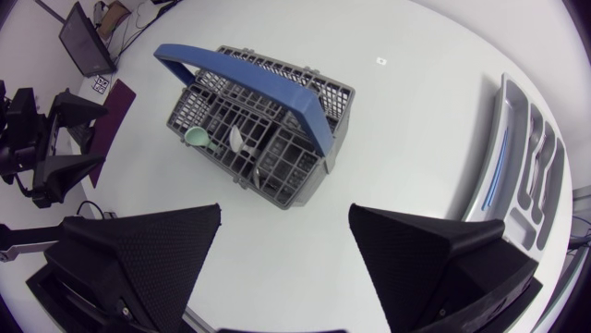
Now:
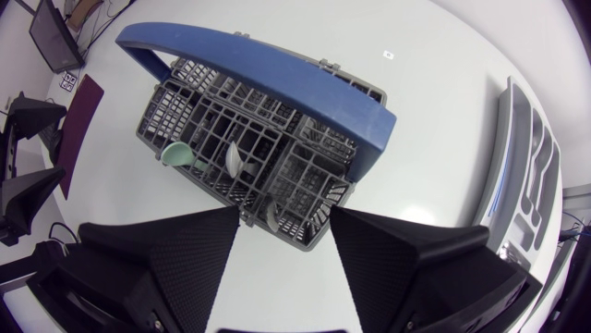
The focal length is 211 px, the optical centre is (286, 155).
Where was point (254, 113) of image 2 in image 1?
[253, 107]
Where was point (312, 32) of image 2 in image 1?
[314, 44]
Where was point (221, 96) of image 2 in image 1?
[231, 96]
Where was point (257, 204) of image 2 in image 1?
[250, 172]
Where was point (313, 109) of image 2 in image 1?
[262, 93]
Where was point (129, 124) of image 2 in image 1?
[159, 119]
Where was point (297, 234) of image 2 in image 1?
[278, 194]
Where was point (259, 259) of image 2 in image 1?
[260, 235]
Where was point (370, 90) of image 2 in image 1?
[341, 87]
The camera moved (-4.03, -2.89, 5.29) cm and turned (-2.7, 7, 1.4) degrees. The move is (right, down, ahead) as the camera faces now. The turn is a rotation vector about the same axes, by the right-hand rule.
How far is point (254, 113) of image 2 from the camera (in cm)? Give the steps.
Same point in image 1: (253, 107)
Lens distortion: small
Corrected for the turn = (253, 107) rotated by (2.7, -7, -1.4) degrees = (224, 96)
Parallax in x = 224 - 254 = -30 px
Pixels from centre = 224 - 286 = -62 px
Depth = (focal length × move right - pixels from centre × move ahead) / parallax = (211 × (-4.03) - (-62) × 5.29) / (-30) = (-850.33 - (-327.98)) / (-30) = -522.35 / (-30) = 17.4 cm
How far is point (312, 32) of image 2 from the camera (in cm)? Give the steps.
Same point in image 1: (314, 44)
Lens distortion: too large to triangulate
Depth ≈ 32.0 cm
